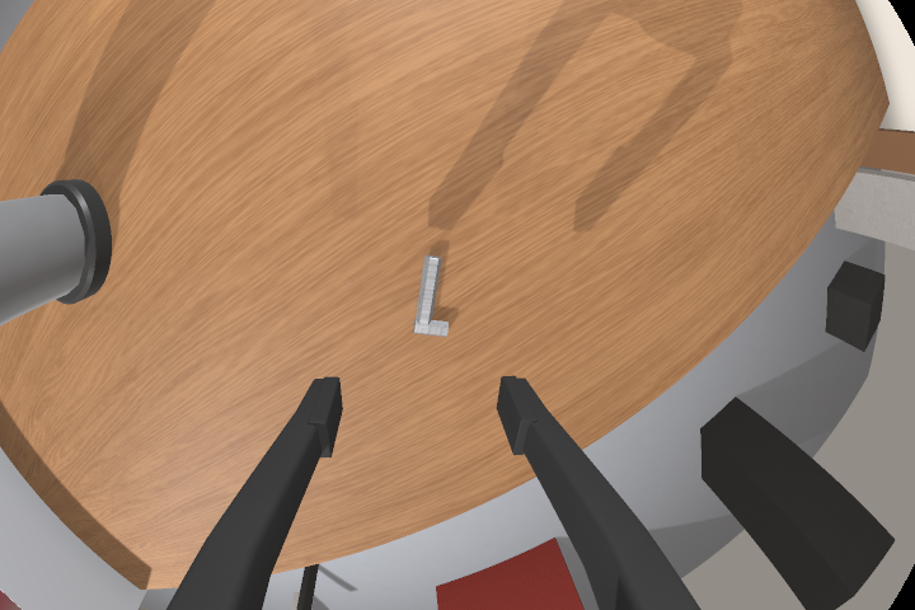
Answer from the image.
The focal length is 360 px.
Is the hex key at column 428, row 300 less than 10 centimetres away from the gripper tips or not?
yes
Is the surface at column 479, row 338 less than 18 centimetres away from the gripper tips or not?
yes
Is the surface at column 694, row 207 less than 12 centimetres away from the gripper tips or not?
no
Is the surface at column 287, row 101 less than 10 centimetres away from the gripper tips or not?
no
